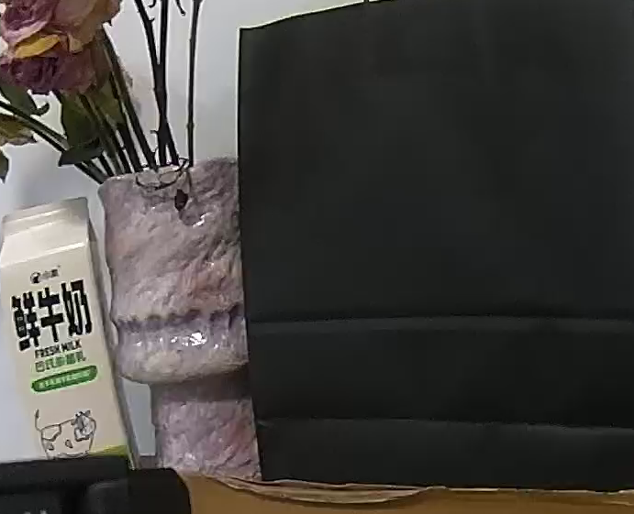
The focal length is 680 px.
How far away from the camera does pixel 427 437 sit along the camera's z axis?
0.397 meters

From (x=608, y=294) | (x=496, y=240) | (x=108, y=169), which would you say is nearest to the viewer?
(x=608, y=294)

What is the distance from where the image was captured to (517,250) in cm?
36.5

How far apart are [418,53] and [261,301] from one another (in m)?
0.184

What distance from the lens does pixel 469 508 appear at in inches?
10.65

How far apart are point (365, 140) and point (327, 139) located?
0.084ft

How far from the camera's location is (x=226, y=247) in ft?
1.537

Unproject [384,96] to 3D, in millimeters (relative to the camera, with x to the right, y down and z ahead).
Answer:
(36, -96, 399)

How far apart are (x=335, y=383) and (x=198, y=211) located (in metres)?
0.150

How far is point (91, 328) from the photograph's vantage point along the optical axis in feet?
1.570

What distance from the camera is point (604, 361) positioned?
1.130ft

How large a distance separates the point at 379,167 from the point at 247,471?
0.778 ft

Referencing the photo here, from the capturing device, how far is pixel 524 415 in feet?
1.209

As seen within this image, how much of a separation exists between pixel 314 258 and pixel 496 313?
0.119 metres

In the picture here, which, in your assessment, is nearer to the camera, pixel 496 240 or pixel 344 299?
pixel 496 240

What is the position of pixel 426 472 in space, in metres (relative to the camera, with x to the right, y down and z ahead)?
(0.066, 0.132, 0.399)

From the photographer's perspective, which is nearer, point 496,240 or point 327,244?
point 496,240

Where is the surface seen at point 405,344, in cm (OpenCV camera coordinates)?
(5.2, 5.2, 40.0)

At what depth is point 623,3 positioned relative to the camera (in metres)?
0.321

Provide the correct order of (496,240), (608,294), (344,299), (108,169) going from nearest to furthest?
(608,294)
(496,240)
(344,299)
(108,169)

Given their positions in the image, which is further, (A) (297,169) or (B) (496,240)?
(A) (297,169)

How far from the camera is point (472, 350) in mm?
382

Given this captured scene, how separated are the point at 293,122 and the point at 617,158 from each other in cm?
19.7
